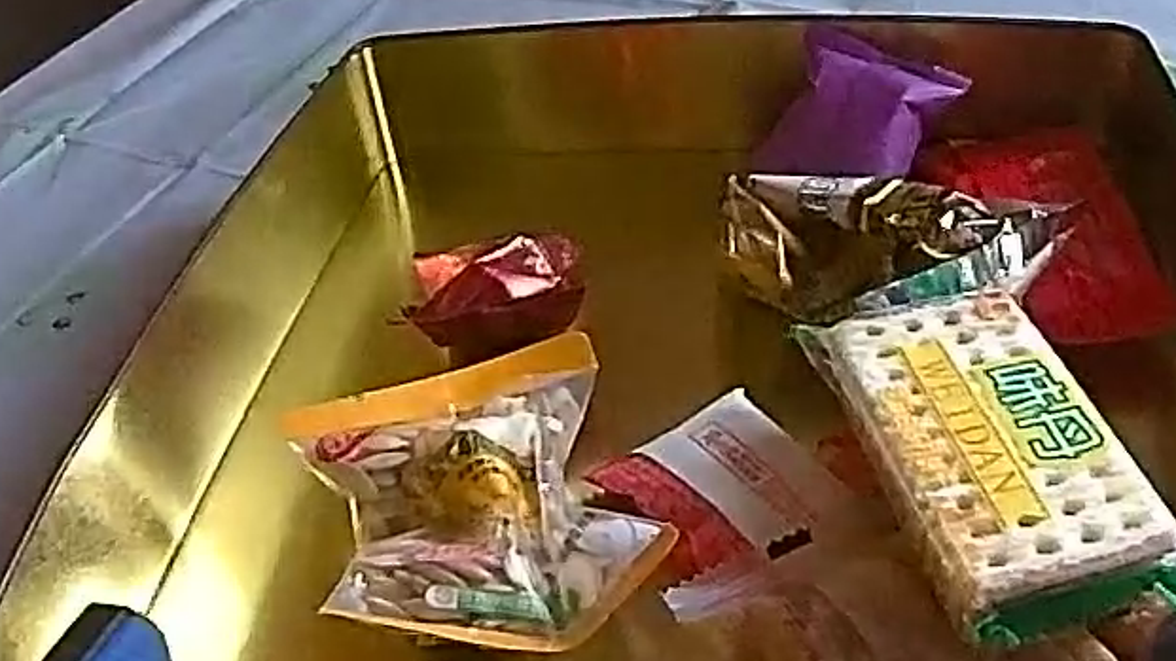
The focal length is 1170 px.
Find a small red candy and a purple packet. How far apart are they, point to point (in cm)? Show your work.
Small red candy: pixel (500, 286), depth ≈ 31.2 cm
Purple packet: pixel (866, 97), depth ≈ 35.9 cm
Offset across the image ≈ 12.3 cm
Depth offset = 35.9 − 31.2 = 4.7 cm
Straight-line distance = √(offset across the image² + depth offset²) = √(12.3² + 4.7²) = 13.2 cm
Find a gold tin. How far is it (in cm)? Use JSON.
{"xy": [213, 391], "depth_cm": 30.6}
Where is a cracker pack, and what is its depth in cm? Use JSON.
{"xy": [998, 466], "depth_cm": 22.0}
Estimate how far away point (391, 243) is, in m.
0.39
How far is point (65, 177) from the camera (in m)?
0.44
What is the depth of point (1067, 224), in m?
0.32
